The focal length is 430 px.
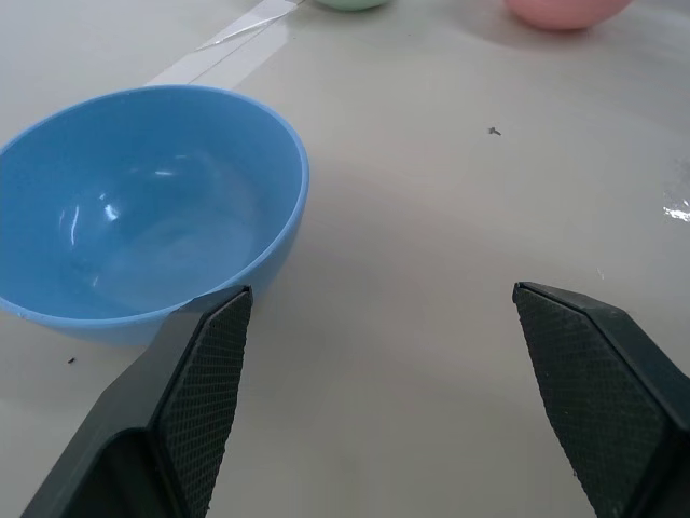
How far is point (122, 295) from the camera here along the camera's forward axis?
7.51 inches

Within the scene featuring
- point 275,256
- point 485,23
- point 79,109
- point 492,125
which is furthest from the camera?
point 485,23

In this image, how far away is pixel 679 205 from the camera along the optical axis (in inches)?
9.29

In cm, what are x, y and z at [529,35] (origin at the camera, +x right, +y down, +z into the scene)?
(15.2, -18.6, 34.6)

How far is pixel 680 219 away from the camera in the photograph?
23.0 cm

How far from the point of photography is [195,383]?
0.068 m

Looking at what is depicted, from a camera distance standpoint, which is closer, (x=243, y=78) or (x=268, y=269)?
(x=268, y=269)

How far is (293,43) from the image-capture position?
32.3 centimetres

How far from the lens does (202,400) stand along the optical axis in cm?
7.0

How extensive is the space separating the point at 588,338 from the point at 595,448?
0.061ft

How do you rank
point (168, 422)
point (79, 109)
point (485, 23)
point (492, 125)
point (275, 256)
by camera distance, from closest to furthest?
1. point (168, 422)
2. point (275, 256)
3. point (79, 109)
4. point (492, 125)
5. point (485, 23)

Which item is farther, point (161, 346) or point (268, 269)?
point (268, 269)

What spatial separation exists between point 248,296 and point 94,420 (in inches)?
1.69

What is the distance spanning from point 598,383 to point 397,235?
0.145 metres

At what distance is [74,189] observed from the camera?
0.195 meters

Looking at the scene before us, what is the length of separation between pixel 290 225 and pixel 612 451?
105 mm

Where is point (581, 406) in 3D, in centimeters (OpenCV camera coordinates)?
(4.3, 2.6, 7.6)

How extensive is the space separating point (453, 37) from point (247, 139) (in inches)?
9.13

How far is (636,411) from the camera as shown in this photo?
63mm

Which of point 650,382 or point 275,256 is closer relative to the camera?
point 650,382

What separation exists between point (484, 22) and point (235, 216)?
0.946ft

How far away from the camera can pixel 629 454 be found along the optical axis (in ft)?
0.210

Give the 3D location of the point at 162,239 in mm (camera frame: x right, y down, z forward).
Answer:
(-90, -11, 208)
